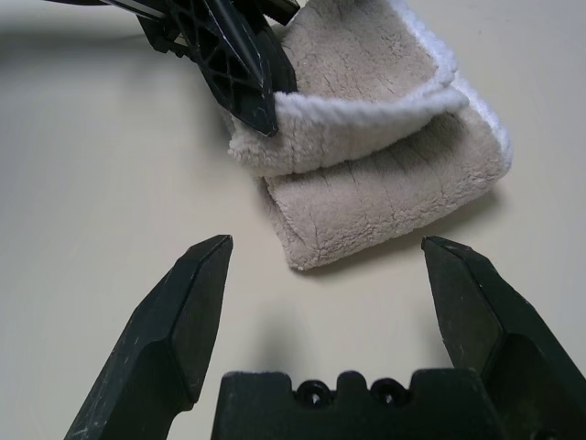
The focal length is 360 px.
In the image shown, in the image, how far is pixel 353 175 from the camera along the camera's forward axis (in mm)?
184

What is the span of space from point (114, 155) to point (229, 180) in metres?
0.07

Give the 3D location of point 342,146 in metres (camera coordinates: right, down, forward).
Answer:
(0.026, -0.035, 0.172)

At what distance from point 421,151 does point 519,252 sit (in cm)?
8.6

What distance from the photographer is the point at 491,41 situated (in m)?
0.33

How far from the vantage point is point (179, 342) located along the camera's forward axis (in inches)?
3.12

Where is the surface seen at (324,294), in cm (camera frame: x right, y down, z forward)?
(1.8, 3.8, 18.3)

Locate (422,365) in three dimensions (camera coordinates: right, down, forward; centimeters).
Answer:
(6.3, 6.8, 16.9)

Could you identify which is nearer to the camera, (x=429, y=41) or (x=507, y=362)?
(x=507, y=362)

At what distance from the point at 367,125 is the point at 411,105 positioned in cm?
2.3

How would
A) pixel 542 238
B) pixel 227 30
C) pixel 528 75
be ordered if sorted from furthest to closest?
pixel 528 75 > pixel 542 238 > pixel 227 30

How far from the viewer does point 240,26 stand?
149 millimetres

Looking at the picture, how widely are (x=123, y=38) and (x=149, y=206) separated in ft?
0.58

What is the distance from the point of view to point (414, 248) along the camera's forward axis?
0.662 ft

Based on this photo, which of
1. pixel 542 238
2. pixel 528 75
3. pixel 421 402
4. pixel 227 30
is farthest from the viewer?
pixel 528 75

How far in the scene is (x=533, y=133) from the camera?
263mm

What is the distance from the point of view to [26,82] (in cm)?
25.4

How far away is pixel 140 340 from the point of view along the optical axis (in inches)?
2.89

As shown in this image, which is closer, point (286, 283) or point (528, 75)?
point (286, 283)

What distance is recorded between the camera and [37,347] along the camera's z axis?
0.522 feet

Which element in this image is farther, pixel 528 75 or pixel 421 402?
pixel 528 75

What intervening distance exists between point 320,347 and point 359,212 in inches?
2.68

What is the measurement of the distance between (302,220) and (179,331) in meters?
0.11
